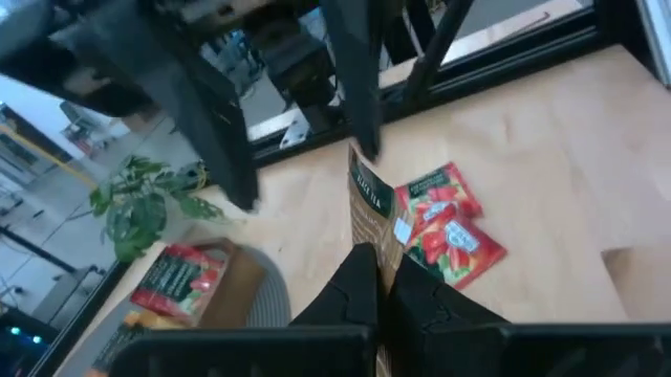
Depth of the beige tea packet at (366, 204) from the viewer?
Answer: 4.1 inches.
Depth of the surface at (320, 108) from the viewer?
Answer: 20.5 inches.
Depth of the surface at (296, 116) from the viewer?
Answer: 24.1 inches.
Depth of the surface at (439, 312) from the viewer?
Answer: 2.5 inches.
Depth of the surface at (502, 62) from the viewer?
Answer: 16.4 inches.
Depth of the surface at (390, 201) from the viewer?
Answer: 3.7 inches.
how far between the beige tea packet at (366, 204) and the surface at (452, 158)
Answer: 11.2 inches.
